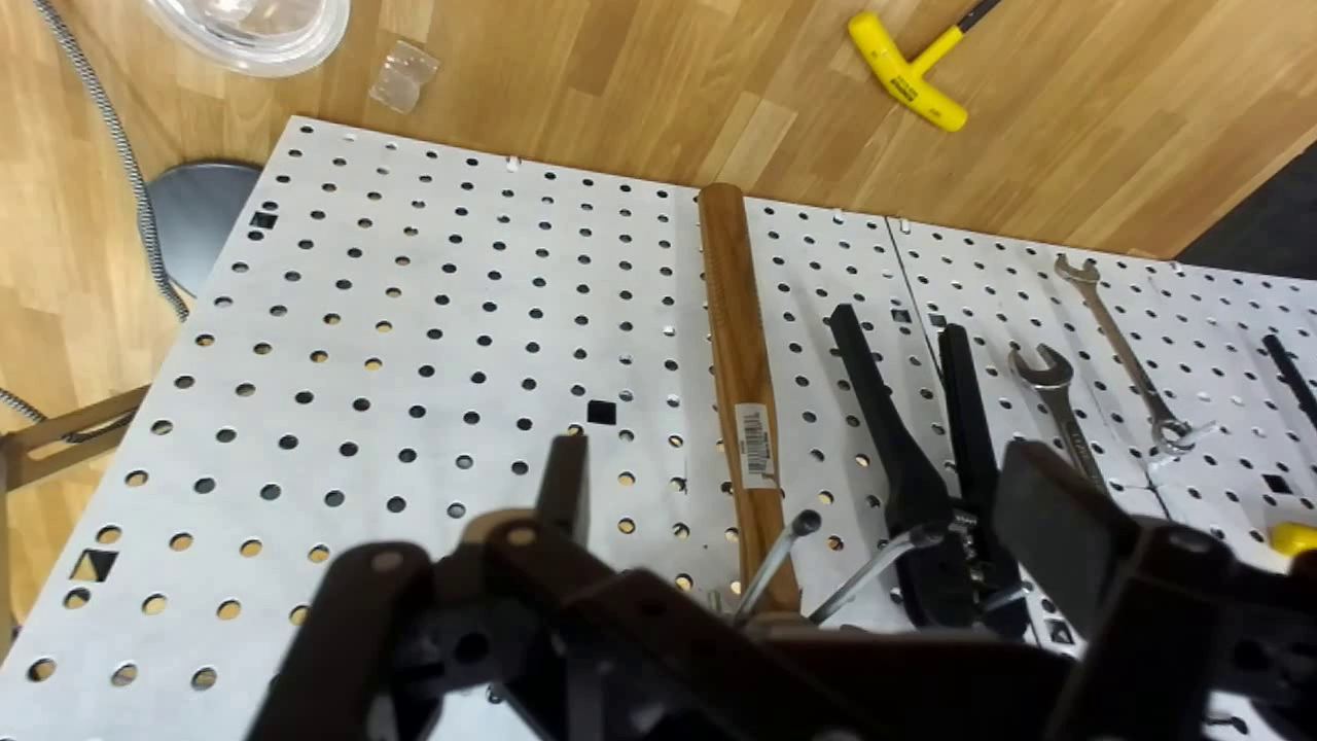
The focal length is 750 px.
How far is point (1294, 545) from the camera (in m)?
0.41
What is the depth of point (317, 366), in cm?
36.6
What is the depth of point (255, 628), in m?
0.29
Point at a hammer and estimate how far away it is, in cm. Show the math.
Location: (736, 329)
Edge pixels: (717, 403), (772, 396)
Size in the image = sqrt((772 - 717)**2 + (403 - 396)**2) = 55 px
Physical size ~ 2.7 cm
Depth = focal length * physical size / size in the image = 750 * 2.7 / 55 = 36.8 cm
